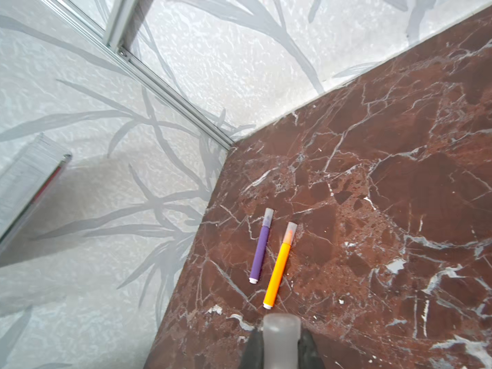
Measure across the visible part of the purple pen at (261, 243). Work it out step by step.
Real size ≈ 13.6 cm
Endpoints: (252, 283), (270, 208)
Size in the image = sqrt((270 - 252)^2 + (283 - 208)^2) = 77 px
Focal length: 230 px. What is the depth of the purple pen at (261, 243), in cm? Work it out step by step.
Distance from the camera = focal length * real size / size in the image = 230 * 13.6 / 77 = 40.6 cm
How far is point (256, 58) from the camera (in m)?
0.545
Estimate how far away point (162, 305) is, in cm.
64.6
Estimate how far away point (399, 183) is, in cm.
30.8
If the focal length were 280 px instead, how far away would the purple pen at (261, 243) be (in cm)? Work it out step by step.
Distance from the camera = focal length * real size / size in the image = 280 * 13.6 / 77 = 49.5 cm
